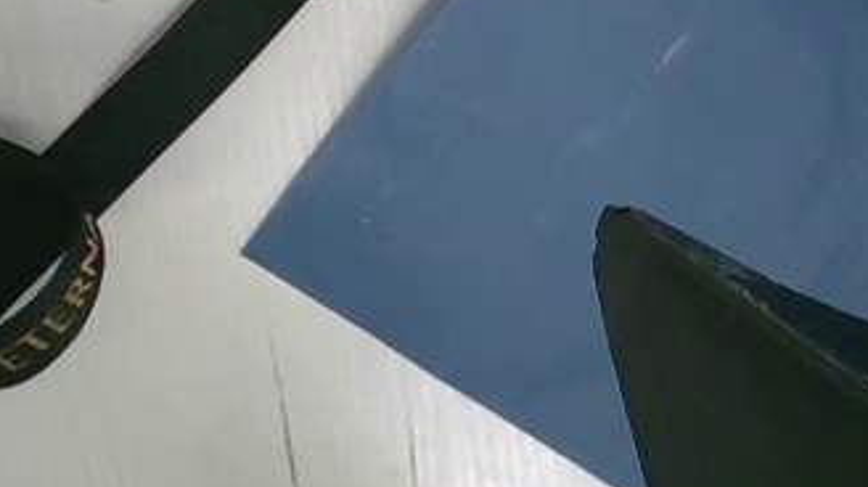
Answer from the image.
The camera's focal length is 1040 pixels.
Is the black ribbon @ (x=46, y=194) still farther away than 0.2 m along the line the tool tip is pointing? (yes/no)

no

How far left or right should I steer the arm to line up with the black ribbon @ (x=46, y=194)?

0.068 m left

